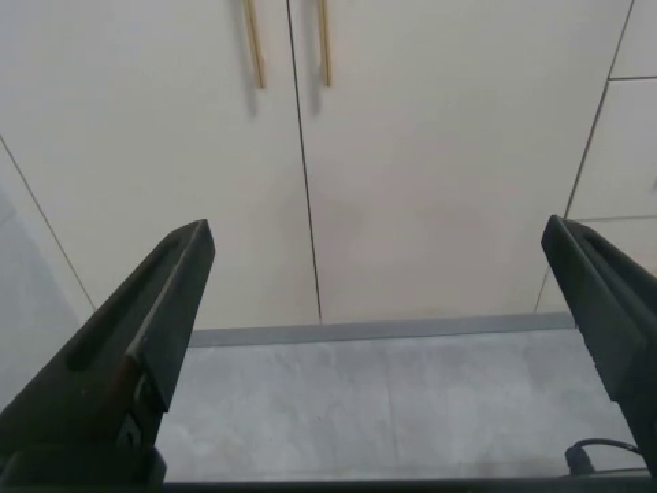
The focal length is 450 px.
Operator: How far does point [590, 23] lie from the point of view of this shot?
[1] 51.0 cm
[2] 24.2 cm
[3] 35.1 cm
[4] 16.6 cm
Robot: 1
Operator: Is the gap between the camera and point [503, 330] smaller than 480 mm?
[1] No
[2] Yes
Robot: 1
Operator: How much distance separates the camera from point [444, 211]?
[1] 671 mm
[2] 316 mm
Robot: 1
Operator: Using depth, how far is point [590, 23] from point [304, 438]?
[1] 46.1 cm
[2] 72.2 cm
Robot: 2
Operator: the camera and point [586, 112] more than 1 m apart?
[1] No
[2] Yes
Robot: 1
